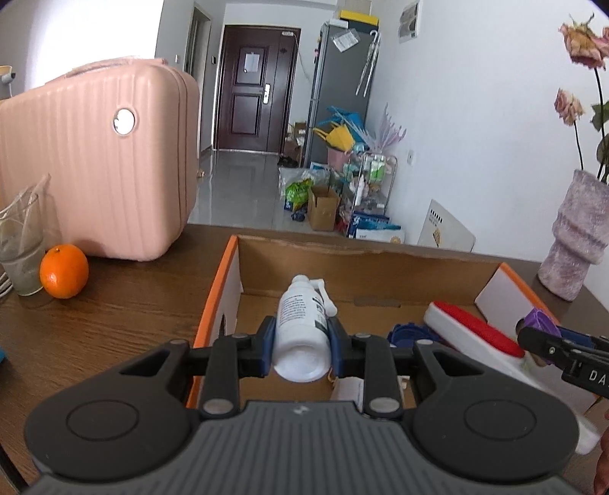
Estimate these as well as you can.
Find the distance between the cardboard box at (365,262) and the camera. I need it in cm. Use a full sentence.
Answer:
Relative to the camera, the cardboard box at (365,262) sits at a depth of 28.9 centimeters.
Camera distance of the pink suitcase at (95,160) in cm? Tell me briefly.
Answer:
The pink suitcase at (95,160) sits 23.0 centimeters from the camera.
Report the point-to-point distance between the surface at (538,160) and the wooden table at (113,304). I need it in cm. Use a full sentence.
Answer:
The real-world distance between the surface at (538,160) and the wooden table at (113,304) is approximately 110.0 centimeters.
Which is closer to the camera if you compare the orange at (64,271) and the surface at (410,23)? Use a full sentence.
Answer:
In the comparison between the orange at (64,271) and the surface at (410,23), the closer to the camera is the orange at (64,271).
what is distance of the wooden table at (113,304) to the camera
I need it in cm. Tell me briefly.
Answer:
The wooden table at (113,304) sits 25.0 centimeters from the camera.
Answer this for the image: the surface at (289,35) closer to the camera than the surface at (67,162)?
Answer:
no
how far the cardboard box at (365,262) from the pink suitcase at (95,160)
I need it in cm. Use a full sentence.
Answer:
The cardboard box at (365,262) and the pink suitcase at (95,160) sit about 30.9 centimeters from each other.
